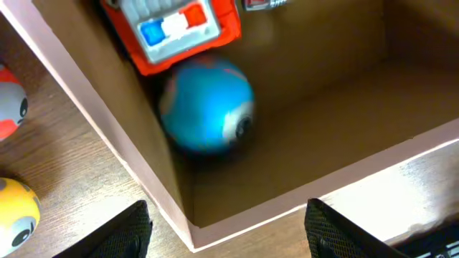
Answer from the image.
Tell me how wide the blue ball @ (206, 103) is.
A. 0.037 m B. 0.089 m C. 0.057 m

C

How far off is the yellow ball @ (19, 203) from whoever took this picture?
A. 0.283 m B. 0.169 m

B

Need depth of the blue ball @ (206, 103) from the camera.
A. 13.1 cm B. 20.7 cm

A

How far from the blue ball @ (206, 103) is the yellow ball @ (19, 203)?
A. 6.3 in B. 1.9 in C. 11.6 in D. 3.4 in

A

